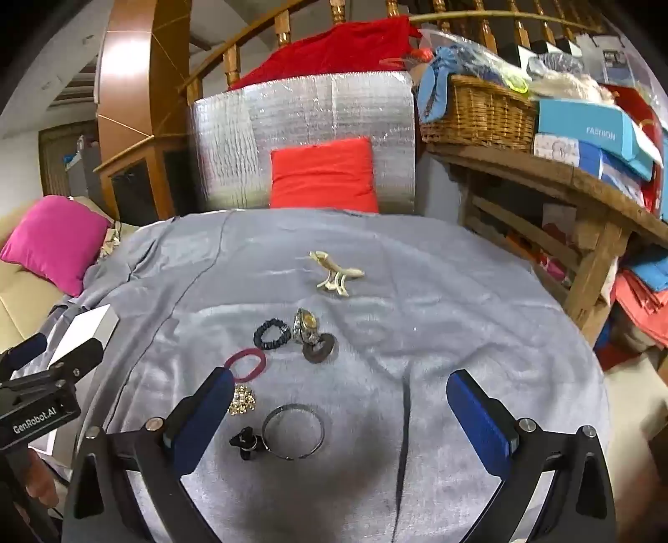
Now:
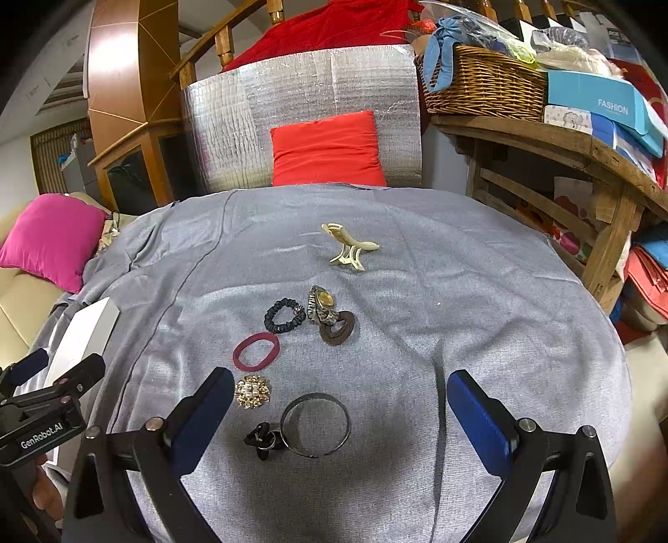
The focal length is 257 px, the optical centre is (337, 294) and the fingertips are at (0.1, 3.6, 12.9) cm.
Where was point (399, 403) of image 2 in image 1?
[368, 416]
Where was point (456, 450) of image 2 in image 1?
[416, 460]
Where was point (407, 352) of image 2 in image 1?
[379, 372]
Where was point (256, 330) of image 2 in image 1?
[246, 345]
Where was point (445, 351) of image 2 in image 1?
[413, 372]
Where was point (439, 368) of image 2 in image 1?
[407, 387]
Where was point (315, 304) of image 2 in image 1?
[300, 325]
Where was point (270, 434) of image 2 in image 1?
[252, 437]
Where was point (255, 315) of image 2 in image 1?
[245, 332]
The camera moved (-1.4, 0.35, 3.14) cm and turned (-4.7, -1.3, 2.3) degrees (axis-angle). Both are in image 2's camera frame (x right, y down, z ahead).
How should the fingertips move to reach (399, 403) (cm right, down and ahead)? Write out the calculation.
In image 1: (368, 416)
Lens distortion: too large to triangulate
Estimated depth ~ 20.3 cm
Right of the camera ~ 5.3 cm
Down from the camera ~ 9.5 cm
Offset = (right, down, depth) - fingertips = (5.3, 9.5, 20.3) - (0.1, 3.6, 12.9) = (5.2, 5.9, 7.4) cm
Between the fingers? no
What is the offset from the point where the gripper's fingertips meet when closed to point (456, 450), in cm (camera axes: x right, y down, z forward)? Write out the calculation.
In image 1: (416, 460)
Lens distortion: too large to triangulate
Estimated depth ~ 15.9 cm
Right of the camera ~ 9.3 cm
Down from the camera ~ 12.4 cm
Offset = (right, down, depth) - fingertips = (9.3, 12.4, 15.9) - (0.1, 3.6, 12.9) = (9.2, 8.8, 3.0) cm
Between the fingers? no
